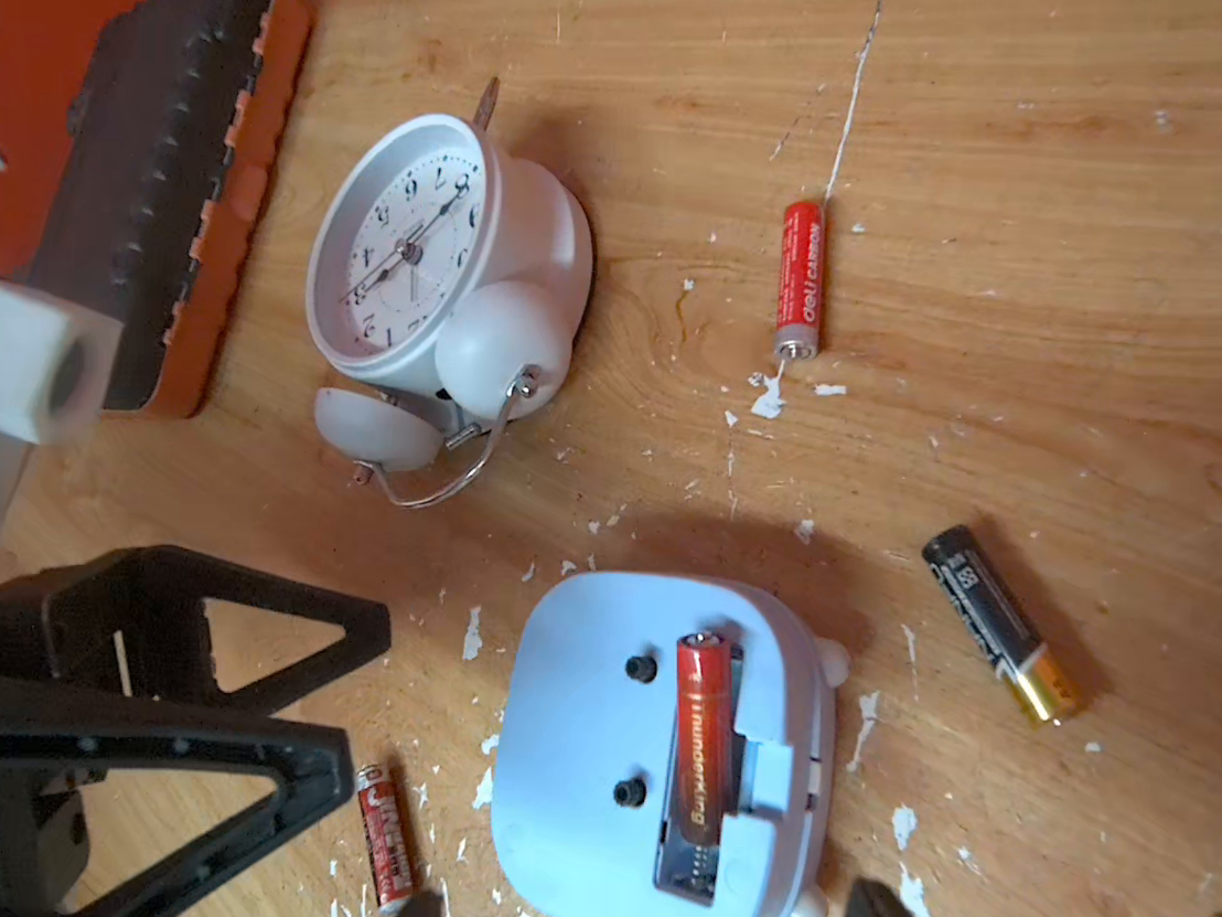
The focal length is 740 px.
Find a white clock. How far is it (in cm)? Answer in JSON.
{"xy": [450, 265], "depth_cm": 27.9}
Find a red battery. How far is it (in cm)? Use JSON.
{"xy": [803, 220], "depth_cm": 24.0}
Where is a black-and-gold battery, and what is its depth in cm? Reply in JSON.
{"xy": [957, 560], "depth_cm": 18.9}
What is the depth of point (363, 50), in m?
0.443
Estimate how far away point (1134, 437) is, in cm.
18.8
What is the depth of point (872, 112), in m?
0.252
